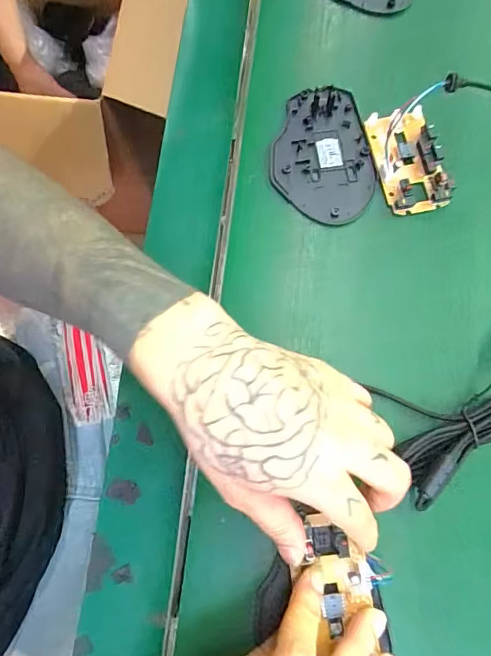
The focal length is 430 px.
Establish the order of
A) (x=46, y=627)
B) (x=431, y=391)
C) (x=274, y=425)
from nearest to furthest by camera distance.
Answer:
(x=274, y=425) → (x=431, y=391) → (x=46, y=627)

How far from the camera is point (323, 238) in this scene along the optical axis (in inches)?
12.07

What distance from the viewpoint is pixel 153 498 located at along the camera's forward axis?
26.3 cm

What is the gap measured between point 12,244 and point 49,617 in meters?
0.332

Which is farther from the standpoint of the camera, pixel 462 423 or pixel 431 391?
pixel 431 391

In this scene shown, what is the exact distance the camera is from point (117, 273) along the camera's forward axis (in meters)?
0.220

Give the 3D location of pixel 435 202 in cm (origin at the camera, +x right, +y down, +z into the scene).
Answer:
(13.5, -8.9, 30.8)

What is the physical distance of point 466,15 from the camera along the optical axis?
0.502 metres

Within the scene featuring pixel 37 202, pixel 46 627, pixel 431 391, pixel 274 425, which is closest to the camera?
pixel 274 425

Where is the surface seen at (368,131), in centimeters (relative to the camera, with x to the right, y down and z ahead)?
(9.2, -14.6, 32.2)

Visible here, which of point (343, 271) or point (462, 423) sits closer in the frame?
point (462, 423)

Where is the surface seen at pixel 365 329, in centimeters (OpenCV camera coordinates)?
(8.2, 0.1, 29.7)

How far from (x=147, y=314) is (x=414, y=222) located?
0.685ft

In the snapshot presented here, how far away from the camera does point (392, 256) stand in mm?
305

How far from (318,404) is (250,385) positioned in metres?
0.035

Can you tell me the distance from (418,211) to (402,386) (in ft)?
0.410

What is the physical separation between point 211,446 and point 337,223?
0.621 feet

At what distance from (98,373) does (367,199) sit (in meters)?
0.302

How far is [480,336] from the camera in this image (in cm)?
29.4

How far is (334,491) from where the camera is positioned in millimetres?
201

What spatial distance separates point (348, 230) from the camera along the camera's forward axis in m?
0.309

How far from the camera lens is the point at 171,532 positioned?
0.854ft

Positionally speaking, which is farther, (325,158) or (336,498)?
(325,158)
